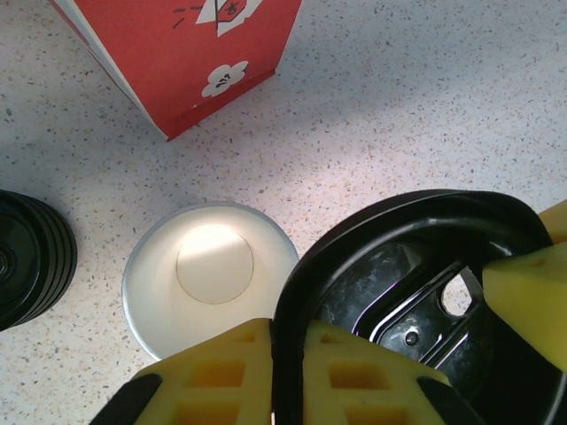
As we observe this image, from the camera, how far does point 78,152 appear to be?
261 millimetres

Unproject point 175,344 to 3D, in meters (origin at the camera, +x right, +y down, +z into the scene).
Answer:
(-0.055, 0.068, 0.177)

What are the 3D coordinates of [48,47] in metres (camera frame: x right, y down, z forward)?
(-0.179, -0.125, 0.260)

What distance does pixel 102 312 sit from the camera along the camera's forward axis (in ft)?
0.852

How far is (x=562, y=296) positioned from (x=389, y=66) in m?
0.284

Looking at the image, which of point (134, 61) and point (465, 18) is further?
point (465, 18)

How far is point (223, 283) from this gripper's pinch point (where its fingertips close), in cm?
19.3

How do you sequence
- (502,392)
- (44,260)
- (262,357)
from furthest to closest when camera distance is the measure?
(44,260), (502,392), (262,357)

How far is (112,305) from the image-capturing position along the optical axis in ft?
0.858

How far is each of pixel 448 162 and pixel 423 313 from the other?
0.839 ft

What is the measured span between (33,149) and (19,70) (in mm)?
60

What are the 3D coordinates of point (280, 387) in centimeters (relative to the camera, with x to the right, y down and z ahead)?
(-0.1, 4.3, 8.4)

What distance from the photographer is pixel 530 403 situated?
9.9 cm

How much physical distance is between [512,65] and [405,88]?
0.406 ft

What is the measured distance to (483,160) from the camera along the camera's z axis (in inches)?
13.01

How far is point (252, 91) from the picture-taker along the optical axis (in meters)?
0.289

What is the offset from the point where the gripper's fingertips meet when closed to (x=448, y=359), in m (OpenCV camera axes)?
(0.051, 0.012, 0.015)

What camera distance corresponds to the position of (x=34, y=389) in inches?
9.79

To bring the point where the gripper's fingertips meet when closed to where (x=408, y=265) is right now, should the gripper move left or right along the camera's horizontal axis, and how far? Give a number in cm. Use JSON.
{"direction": "right", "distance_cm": 3.8}

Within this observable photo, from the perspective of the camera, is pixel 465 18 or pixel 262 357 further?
pixel 465 18

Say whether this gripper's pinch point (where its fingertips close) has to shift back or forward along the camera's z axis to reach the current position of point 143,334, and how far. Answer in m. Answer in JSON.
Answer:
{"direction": "forward", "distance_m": 0.071}

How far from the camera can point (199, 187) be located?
0.278 metres

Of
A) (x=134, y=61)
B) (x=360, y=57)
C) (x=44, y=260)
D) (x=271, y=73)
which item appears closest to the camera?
(x=134, y=61)

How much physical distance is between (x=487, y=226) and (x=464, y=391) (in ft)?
0.195

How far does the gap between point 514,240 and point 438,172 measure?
0.249 metres

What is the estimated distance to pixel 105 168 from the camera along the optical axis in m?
0.264

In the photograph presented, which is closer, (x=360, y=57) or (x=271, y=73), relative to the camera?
(x=271, y=73)
